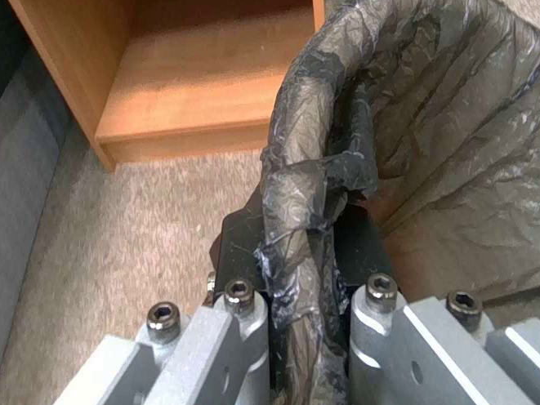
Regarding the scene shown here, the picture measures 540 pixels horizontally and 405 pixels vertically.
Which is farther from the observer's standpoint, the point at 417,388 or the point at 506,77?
the point at 506,77

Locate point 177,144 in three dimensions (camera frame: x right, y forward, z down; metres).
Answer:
(-0.142, 0.607, -0.067)

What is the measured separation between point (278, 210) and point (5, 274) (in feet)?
1.815

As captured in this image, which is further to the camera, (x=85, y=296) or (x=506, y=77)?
(x=85, y=296)

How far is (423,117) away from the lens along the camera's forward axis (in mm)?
185

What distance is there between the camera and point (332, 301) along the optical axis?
0.105 meters

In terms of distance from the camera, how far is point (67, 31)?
0.525m

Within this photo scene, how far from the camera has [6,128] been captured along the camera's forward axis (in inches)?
21.32

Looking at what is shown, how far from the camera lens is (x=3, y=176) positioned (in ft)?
1.742

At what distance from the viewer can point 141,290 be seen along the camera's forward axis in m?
0.534

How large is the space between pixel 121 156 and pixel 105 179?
0.121 ft

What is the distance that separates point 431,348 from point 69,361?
52.7 centimetres

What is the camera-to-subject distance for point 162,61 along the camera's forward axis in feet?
2.080

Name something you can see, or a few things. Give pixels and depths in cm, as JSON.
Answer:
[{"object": "crumpled liner", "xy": [488, 144], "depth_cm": 19.2}]

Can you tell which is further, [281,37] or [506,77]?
[281,37]

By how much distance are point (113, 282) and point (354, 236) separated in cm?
49.5

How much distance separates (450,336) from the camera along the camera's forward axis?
0.080 metres

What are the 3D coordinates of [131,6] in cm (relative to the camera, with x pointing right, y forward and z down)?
(-24.5, 68.8, -26.2)
